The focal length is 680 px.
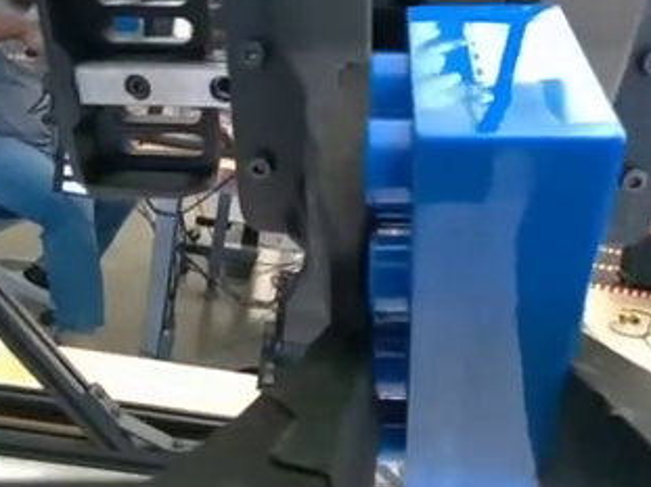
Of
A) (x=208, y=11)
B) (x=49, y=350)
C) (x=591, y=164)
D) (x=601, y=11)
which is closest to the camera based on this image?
(x=591, y=164)

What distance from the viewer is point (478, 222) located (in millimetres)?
73

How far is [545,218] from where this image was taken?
0.07 m

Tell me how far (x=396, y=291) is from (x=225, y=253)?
2755 mm

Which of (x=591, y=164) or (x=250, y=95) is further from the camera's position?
(x=250, y=95)

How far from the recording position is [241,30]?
0.440ft

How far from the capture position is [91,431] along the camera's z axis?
1.778 feet

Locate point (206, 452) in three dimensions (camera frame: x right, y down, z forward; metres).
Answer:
(-0.011, 0.019, 0.065)

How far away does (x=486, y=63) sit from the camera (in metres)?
0.08

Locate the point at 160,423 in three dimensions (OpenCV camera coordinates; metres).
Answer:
(-0.139, 0.153, 0.591)

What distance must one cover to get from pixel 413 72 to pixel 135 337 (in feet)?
7.56

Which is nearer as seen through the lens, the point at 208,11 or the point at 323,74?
the point at 323,74

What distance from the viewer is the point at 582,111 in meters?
0.07

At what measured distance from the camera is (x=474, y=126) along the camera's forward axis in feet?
0.23

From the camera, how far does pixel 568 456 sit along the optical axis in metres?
0.08

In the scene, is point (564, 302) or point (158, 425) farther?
point (158, 425)

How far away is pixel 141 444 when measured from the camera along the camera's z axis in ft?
1.79

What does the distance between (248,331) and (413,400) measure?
93.81 inches

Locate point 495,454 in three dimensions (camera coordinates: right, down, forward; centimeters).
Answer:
(2.3, 2.8, 9.1)

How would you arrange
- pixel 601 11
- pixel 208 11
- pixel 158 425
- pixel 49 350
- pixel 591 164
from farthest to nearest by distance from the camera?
pixel 158 425, pixel 49 350, pixel 208 11, pixel 601 11, pixel 591 164

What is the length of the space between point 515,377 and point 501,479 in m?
0.02

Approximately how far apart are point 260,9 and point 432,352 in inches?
3.17
